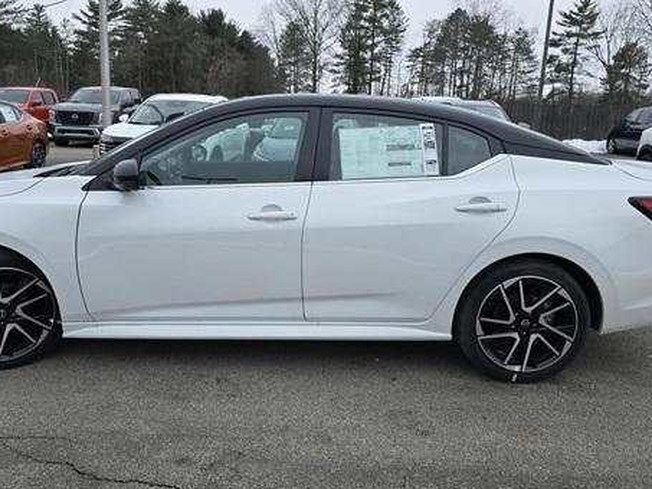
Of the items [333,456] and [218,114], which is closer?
[333,456]

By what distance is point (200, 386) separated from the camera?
368 cm

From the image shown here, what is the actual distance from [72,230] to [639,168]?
3.33 metres

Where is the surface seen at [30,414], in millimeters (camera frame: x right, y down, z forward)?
(-1463, 846, 3281)

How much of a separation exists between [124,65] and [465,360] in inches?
2400

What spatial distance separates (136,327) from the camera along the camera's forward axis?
12.3 feet

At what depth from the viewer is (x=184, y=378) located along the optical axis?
148 inches

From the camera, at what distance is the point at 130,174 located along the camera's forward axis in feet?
11.7

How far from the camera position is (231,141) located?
3.80m

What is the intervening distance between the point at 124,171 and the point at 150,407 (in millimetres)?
1244

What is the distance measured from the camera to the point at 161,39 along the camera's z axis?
197ft

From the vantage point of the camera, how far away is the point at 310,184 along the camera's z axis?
12.2 ft

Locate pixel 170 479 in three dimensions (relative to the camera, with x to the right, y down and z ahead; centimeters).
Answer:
(-65, 98, 279)

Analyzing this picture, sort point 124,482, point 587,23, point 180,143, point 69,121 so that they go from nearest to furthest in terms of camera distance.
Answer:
point 124,482 → point 180,143 → point 69,121 → point 587,23

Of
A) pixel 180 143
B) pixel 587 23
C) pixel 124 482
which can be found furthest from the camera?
pixel 587 23

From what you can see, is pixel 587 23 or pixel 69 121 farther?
pixel 587 23

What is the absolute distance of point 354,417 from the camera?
11.1 ft

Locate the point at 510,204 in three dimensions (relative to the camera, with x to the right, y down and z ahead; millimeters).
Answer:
(994, -215, 3730)

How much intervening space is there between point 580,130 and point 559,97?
28332 millimetres

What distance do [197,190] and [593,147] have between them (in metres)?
28.9

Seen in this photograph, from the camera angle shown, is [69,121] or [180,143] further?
[69,121]

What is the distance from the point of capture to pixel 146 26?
60493 millimetres

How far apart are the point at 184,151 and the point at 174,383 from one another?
1.29m
